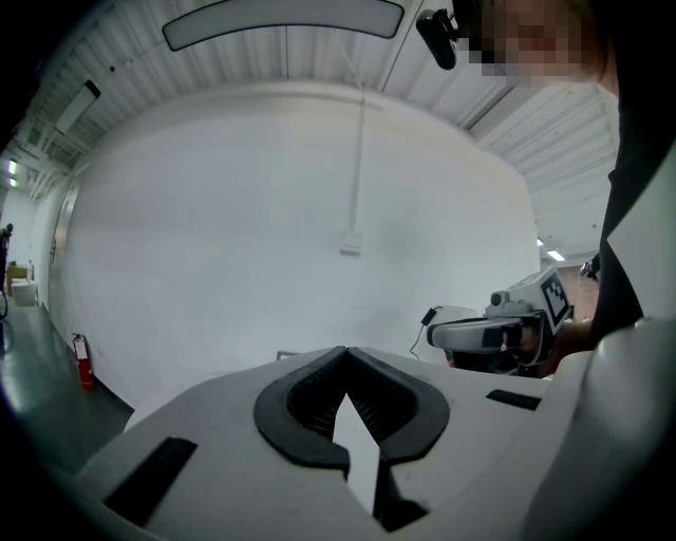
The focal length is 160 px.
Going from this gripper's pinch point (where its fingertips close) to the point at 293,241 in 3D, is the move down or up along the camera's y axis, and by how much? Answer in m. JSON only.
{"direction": "up", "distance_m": 0.168}

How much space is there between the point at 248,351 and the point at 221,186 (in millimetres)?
752

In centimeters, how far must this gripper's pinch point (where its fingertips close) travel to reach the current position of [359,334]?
58.2

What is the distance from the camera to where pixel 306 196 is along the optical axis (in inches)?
26.04

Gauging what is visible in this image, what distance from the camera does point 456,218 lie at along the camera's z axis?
794 millimetres

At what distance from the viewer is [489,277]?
80.5 cm

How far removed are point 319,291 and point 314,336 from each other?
7.36 inches

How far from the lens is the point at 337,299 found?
643mm

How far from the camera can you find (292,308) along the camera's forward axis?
61.0 centimetres

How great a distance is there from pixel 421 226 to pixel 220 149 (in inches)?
44.87

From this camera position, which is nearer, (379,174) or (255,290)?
(255,290)

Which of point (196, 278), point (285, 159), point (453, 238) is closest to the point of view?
point (196, 278)

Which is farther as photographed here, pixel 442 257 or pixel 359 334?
pixel 442 257

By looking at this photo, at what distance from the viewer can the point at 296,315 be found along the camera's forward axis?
0.610m

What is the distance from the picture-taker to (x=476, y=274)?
78.4 cm

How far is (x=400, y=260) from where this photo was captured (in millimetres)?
706

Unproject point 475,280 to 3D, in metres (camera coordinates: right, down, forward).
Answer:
(0.791, 0.066, 0.779)

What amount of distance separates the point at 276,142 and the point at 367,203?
57.4 cm

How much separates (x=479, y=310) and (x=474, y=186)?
849 millimetres

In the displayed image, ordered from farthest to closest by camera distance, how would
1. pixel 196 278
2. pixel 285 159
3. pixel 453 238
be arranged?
pixel 453 238 > pixel 285 159 > pixel 196 278

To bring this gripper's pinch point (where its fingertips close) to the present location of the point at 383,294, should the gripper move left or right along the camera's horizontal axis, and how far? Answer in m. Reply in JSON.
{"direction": "right", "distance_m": 0.177}

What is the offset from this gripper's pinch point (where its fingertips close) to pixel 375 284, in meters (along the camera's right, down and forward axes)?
(0.138, 0.013, 0.565)

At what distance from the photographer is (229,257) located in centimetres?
58.4

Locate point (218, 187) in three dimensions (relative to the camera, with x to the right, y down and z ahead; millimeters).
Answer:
(-581, -387, 596)

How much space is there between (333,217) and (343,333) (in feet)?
1.624

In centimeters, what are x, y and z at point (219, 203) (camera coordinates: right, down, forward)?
(-55.5, -30.0, 59.3)

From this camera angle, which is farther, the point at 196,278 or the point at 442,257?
the point at 442,257
